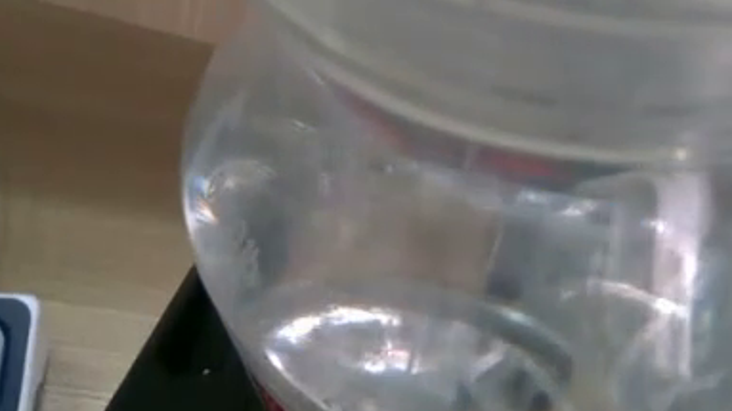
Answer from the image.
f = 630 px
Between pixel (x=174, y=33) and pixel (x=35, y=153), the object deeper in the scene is pixel (x=174, y=33).
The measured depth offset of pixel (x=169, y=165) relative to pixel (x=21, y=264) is 3.6 in.
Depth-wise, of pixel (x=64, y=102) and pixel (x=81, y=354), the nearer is pixel (x=81, y=354).
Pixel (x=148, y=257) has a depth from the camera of 17.3 in.
